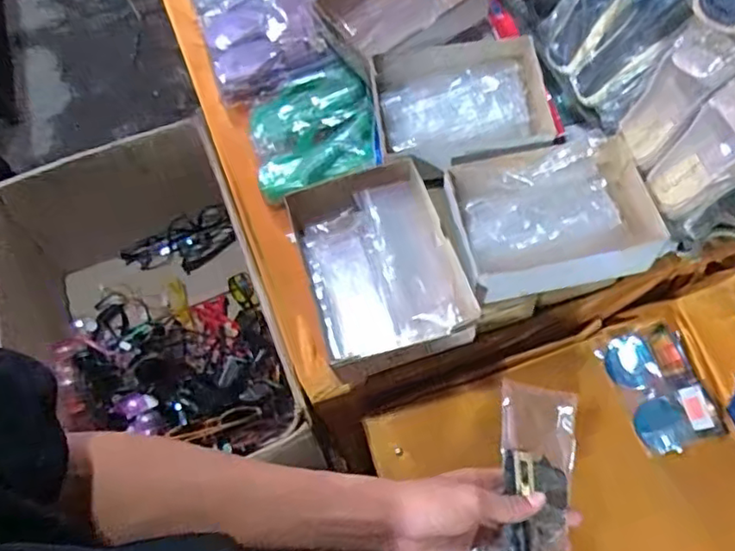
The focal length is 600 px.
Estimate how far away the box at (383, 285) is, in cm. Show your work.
Edges: (344, 176), (413, 361)
Actual span ~ 23.0 cm
Apparent span = sqrt((413 - 344)**2 + (361 - 176)**2) = 197 px
Distance = focal length * actual span / apparent span = 600 * 23.0 / 197 = 70.1 cm
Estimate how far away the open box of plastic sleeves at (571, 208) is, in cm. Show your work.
Edges: (462, 242), (650, 193)
Actual span ~ 23.2 cm
Apparent span = sqrt((650 - 462)**2 + (242 - 193)**2) = 194 px
Distance = focal length * actual span / apparent span = 600 * 23.2 / 194 = 71.8 cm
